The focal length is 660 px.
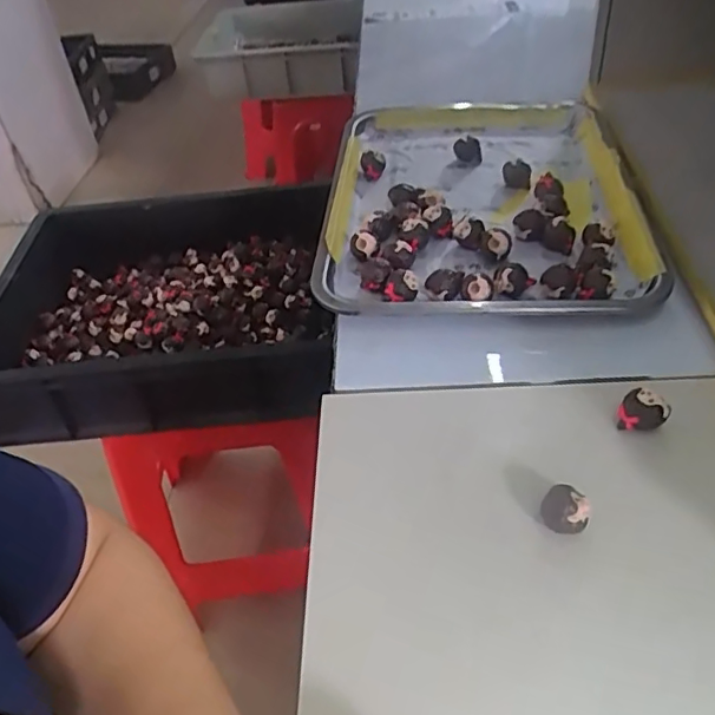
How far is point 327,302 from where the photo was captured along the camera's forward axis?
0.484 metres

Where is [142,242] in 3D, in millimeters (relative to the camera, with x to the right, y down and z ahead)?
(-349, -186, 1069)

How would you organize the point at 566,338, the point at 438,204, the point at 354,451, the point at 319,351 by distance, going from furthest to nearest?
the point at 319,351
the point at 438,204
the point at 566,338
the point at 354,451

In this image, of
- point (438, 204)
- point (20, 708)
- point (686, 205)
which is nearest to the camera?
point (20, 708)

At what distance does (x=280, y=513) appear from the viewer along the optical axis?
53.43 inches

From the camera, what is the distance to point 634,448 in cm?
39.0

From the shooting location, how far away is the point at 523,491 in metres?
0.370

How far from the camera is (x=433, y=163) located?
0.673 metres

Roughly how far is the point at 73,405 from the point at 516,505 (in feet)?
1.973

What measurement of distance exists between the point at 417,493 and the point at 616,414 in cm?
13.1

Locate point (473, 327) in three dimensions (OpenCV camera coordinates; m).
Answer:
(0.084, -0.022, 0.475)

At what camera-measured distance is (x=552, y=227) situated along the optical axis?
53.1 cm

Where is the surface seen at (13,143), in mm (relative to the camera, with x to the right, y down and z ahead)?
(-1107, -689, 2122)

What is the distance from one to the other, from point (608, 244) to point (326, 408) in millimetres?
260

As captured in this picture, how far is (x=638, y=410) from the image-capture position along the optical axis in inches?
15.49

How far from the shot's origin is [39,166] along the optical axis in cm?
219.0

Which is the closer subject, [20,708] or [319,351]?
[20,708]

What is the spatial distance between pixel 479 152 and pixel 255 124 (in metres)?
1.623

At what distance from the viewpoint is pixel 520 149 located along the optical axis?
0.685m

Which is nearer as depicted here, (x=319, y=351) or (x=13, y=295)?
(x=319, y=351)

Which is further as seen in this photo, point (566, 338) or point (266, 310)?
point (266, 310)

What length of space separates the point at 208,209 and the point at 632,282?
0.758m

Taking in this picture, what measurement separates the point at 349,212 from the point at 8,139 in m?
1.960
